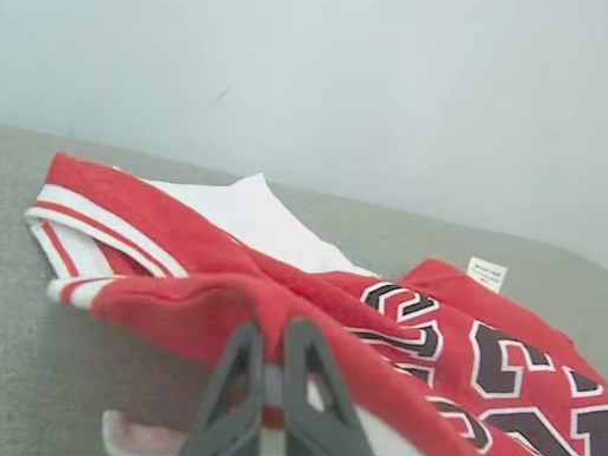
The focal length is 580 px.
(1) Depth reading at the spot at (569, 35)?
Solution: 65 cm
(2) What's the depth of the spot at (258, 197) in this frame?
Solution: 41 cm
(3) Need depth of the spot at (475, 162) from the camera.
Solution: 71 cm
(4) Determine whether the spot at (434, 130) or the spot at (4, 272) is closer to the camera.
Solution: the spot at (4, 272)
